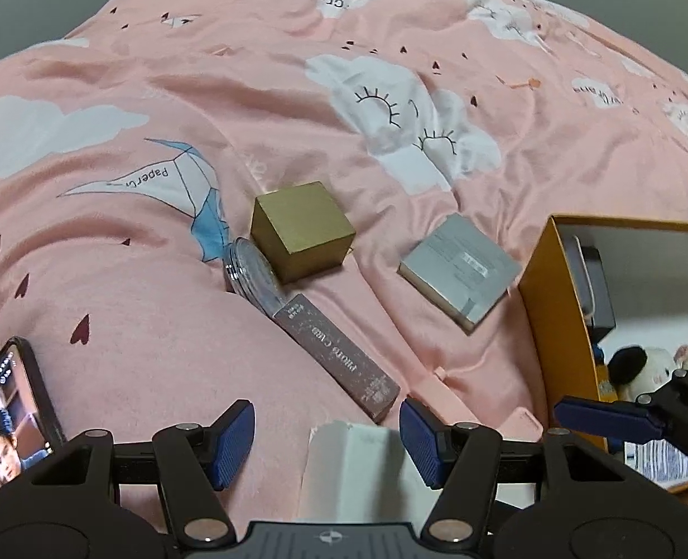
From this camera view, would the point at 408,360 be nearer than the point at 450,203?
Yes

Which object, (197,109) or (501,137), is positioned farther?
(501,137)

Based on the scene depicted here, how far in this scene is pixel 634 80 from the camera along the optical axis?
0.769 metres

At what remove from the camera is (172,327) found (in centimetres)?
17.7

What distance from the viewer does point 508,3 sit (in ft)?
2.374

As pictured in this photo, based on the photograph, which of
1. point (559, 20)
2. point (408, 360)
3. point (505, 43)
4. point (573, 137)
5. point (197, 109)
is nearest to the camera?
point (408, 360)

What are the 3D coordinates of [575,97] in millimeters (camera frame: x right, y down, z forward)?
(410, -330, 607)

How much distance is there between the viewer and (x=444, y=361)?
0.312m

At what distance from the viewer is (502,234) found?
0.382 metres

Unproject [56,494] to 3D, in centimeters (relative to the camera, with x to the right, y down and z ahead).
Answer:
(-5.4, 3.9, 5.6)

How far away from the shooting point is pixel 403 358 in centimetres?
30.9

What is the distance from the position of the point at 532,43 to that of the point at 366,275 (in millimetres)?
729

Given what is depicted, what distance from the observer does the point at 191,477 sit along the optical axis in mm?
73

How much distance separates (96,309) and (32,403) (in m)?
0.054

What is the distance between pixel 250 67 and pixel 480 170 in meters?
0.270

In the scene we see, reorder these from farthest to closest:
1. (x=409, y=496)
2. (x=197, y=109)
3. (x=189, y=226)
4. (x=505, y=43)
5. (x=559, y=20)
(x=559, y=20) > (x=505, y=43) > (x=197, y=109) > (x=189, y=226) > (x=409, y=496)

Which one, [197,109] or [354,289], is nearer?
[354,289]

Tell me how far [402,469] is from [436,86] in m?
0.452

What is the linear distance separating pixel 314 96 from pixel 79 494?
1.293 feet

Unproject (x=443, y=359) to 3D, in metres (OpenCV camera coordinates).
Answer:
(0.078, 0.061, 0.313)

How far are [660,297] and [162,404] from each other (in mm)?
474

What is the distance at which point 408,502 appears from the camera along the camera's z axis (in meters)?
0.146

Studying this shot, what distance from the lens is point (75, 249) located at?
7.63 inches
